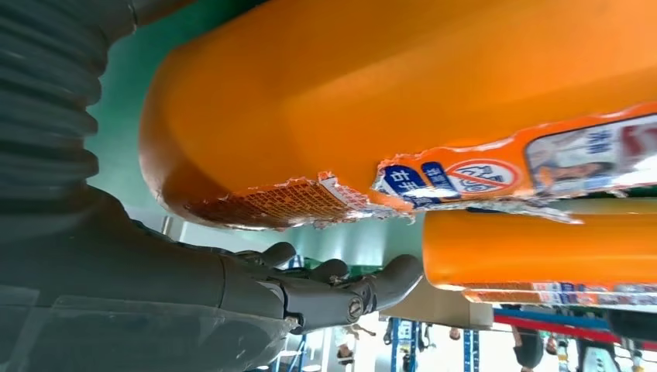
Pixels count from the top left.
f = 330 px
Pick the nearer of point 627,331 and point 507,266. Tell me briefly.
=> Point 507,266, by the look of it.
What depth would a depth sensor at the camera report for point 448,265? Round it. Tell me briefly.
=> Around 27 cm.
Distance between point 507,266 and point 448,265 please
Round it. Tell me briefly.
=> Around 4 cm, point to point.
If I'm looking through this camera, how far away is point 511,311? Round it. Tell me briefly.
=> 235 cm from the camera.
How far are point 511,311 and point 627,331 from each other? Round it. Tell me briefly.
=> I get 186 cm.
